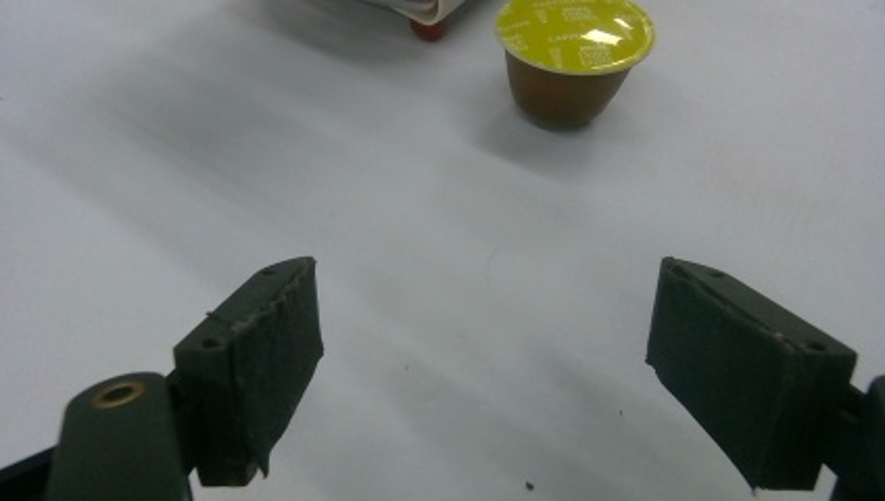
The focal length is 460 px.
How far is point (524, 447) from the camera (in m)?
0.114
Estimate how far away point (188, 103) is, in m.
0.189
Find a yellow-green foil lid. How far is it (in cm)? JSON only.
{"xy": [577, 36], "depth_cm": 14.8}
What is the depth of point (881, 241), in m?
0.148
